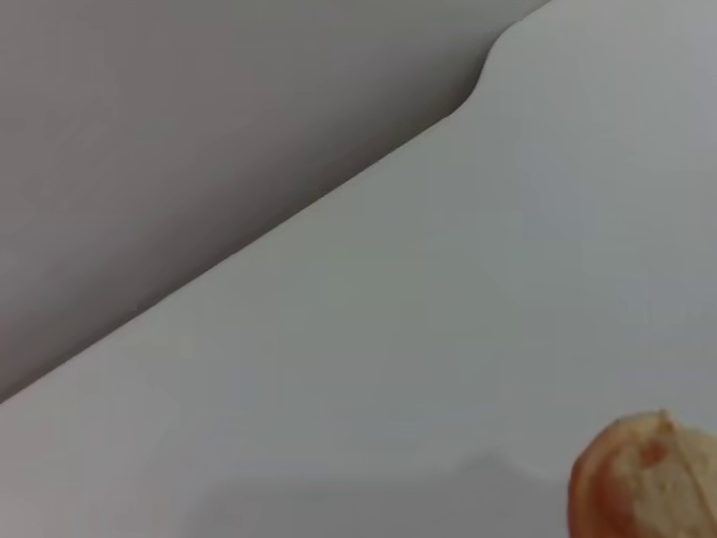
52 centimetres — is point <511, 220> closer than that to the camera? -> yes
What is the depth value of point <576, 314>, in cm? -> 35.4 centimetres
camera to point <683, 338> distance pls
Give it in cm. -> 34.3 centimetres
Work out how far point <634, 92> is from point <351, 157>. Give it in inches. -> 5.1 inches
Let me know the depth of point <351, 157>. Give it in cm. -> 43.4 centimetres
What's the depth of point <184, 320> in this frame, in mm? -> 366 millimetres
